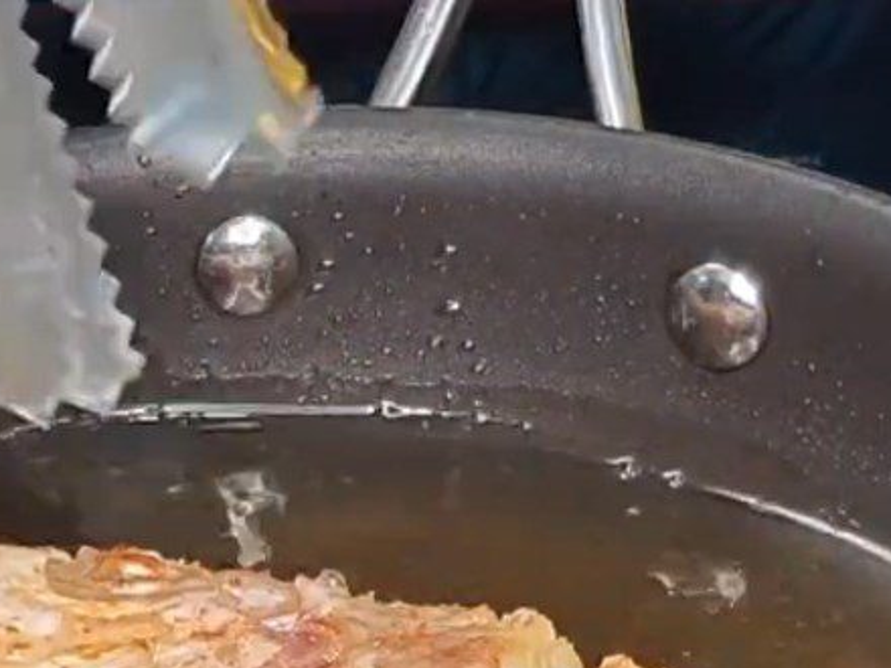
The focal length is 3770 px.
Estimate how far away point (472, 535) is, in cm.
49.8
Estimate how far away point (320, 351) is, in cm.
52.1
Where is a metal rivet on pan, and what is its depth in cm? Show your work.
Position in the image: (717, 314)
Opposite edges: (697, 266), (738, 367)
Size in pixels = √((738 - 697)² + (367 - 266)²) = 109 px
Actual size ≈ 1.5 cm
Depth = focal length · actual size / size in pixels = 3770 · 1.5 / 109 = 51.9 cm
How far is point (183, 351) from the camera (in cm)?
52.2
